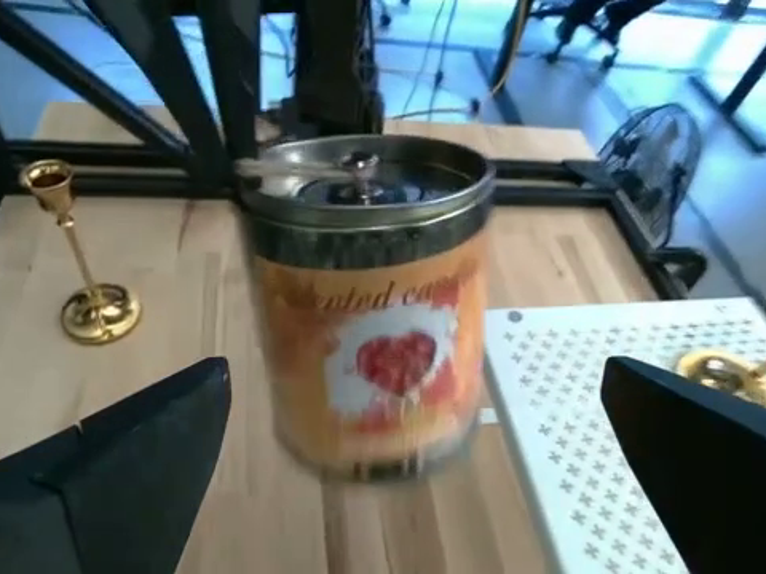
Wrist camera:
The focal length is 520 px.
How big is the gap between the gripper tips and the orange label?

Around 1.0 inches, I'd say.

